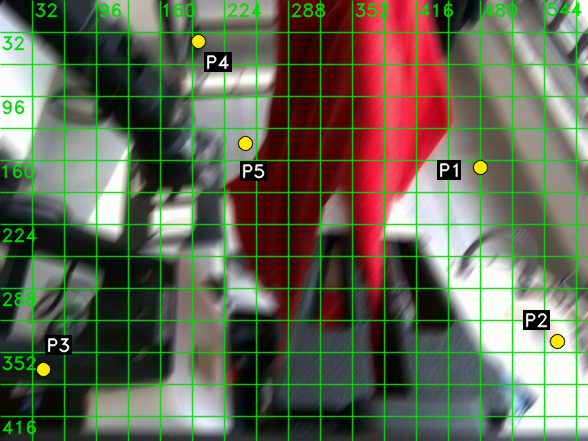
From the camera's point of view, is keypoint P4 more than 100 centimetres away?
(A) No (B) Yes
(B)
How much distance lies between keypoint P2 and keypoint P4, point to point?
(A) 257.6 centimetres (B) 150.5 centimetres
(B)
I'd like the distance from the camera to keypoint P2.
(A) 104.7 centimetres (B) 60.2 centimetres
(B)
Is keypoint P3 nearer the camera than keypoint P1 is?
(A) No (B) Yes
(B)
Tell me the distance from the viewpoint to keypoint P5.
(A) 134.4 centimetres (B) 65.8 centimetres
(A)
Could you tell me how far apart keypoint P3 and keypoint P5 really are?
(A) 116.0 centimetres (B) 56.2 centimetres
(A)
